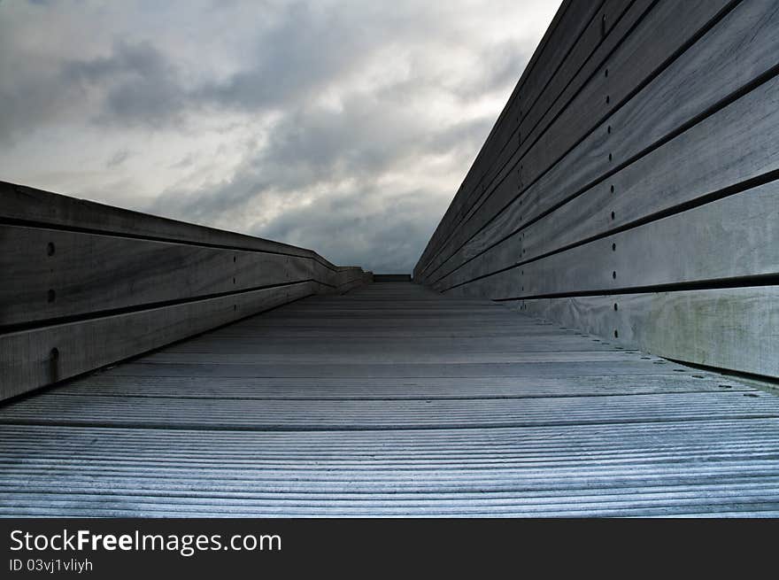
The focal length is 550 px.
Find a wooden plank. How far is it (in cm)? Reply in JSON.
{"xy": [386, 389], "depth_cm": 96.6}
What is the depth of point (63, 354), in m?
0.991
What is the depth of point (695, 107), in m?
1.038
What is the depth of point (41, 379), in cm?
93.8
